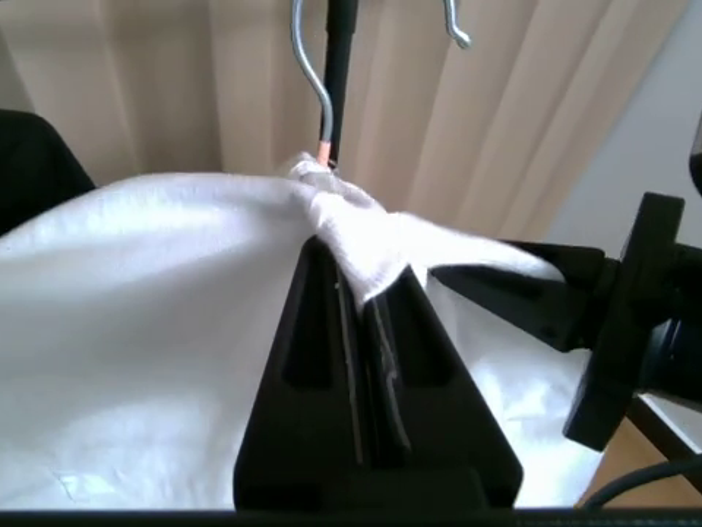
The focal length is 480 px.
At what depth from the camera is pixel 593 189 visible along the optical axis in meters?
1.229

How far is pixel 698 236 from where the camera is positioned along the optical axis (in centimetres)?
107.7

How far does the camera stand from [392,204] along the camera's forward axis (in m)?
0.914

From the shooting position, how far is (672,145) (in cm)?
104.8

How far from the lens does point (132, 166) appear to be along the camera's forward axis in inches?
23.89

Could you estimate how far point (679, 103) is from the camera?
1006 mm

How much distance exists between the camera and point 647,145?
108.9 cm

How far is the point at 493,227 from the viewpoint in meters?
1.192
